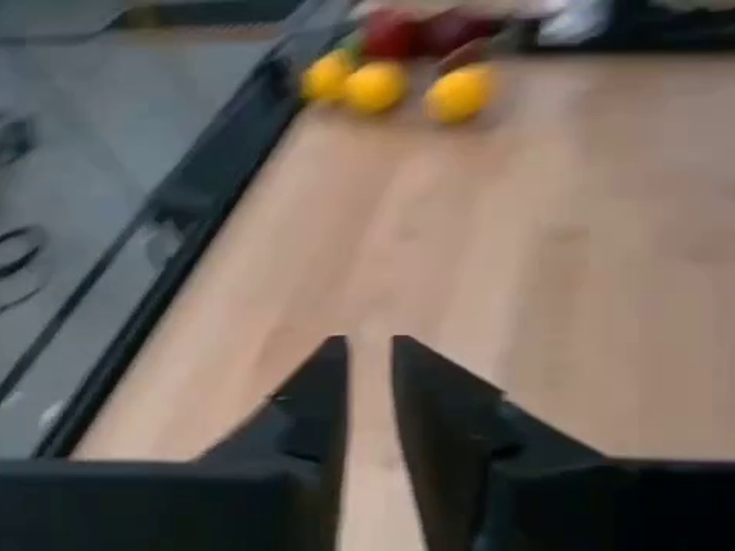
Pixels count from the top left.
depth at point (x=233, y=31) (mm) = 2898
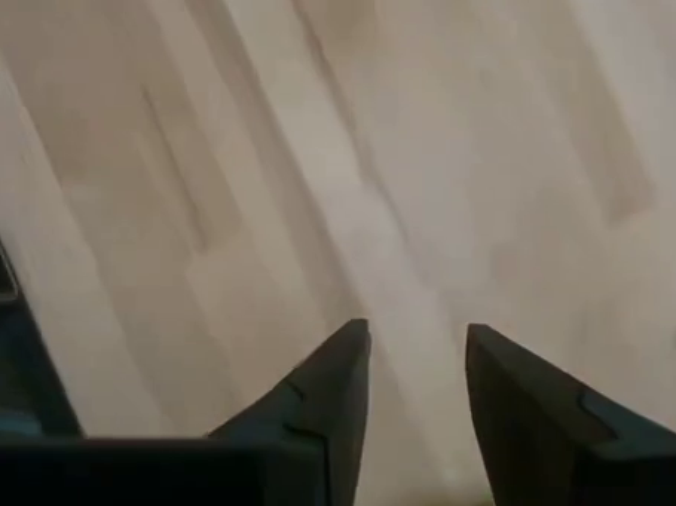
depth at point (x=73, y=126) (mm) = 318
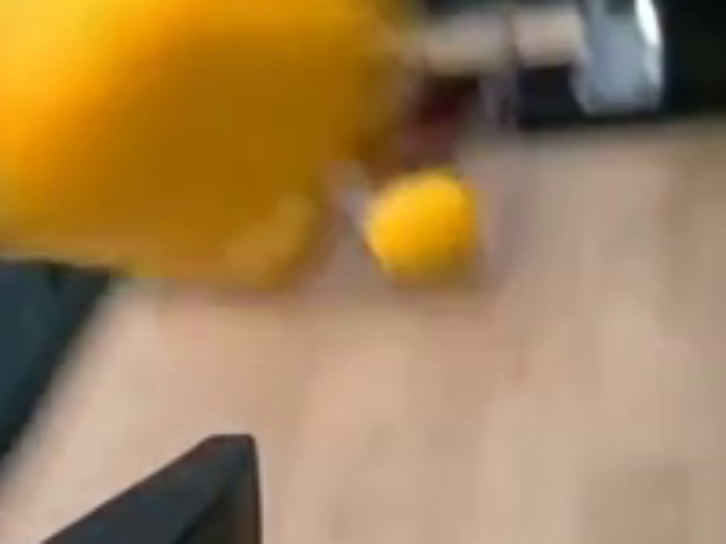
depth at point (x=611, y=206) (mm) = 690
